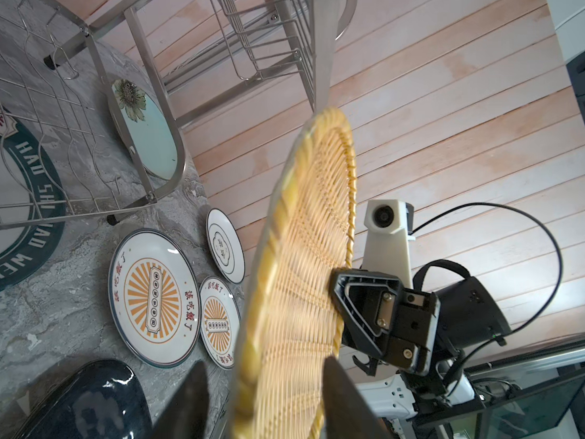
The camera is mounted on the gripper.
The depth of the point at (113,276) is 12.6in.
In camera coordinates, the point at (454,166) has a depth of 30.0in.
The camera depth at the point at (124,50) is 22.9in.
Of the point at (79,129) and the point at (332,349), the one in front from the camera's view is the point at (332,349).
The direct distance between the point at (79,129) and the point at (332,349) works out to 17.4in.
